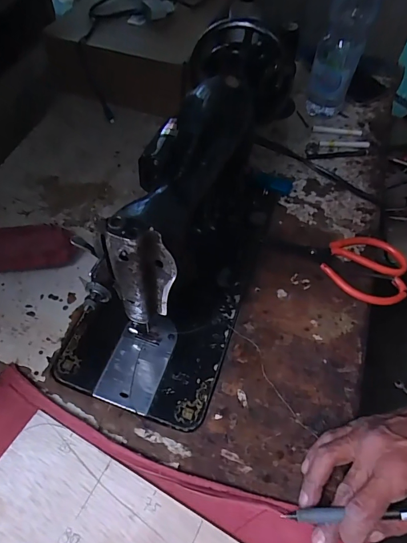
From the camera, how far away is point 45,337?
433 millimetres

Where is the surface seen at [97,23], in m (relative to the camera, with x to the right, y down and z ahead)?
(-0.182, -0.426, 0.645)

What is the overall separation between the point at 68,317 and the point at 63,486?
18.3 cm

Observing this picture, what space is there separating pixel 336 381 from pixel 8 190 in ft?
1.703

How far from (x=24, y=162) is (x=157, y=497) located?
0.522m

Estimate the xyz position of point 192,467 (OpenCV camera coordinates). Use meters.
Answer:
(-0.011, 0.191, 0.368)

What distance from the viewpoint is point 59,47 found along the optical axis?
60.7cm

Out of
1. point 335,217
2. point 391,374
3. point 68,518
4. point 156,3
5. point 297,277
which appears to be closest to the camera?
point 68,518

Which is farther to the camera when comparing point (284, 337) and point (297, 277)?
point (297, 277)

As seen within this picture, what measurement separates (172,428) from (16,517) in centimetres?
15.9

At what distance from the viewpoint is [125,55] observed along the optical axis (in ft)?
1.983

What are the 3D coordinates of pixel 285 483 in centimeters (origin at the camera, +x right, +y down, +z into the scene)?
(7.8, 20.2, 36.4)

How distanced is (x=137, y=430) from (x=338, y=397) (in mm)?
216

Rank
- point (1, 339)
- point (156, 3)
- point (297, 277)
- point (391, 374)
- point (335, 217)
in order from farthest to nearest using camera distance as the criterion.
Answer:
point (391, 374) → point (156, 3) → point (335, 217) → point (297, 277) → point (1, 339)

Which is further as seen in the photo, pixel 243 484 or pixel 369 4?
pixel 369 4

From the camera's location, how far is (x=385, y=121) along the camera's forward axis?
0.711m

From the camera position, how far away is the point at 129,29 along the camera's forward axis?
636mm

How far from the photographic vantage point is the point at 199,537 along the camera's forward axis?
333 millimetres

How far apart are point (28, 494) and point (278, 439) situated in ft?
0.805

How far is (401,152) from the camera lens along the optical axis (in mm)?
815

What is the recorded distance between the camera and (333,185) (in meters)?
0.595

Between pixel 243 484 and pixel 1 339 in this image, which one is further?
pixel 1 339

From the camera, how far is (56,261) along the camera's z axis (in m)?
0.478
